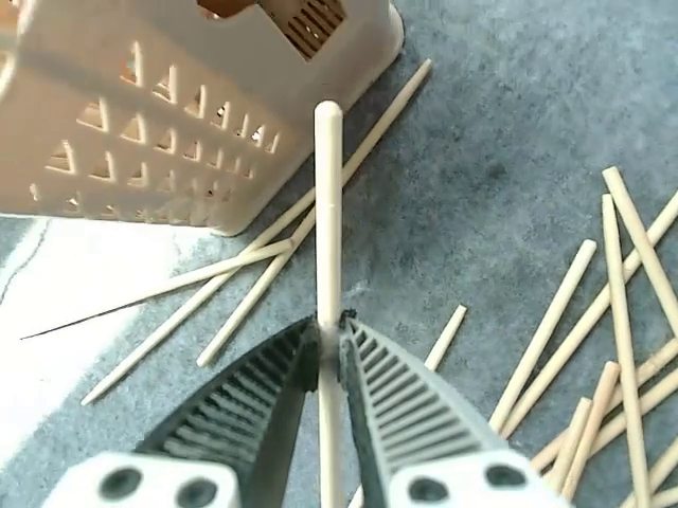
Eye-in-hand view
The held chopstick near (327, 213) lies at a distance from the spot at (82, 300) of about 9 inches.
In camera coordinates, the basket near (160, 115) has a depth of 6 inches.
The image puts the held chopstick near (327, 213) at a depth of 5 inches.
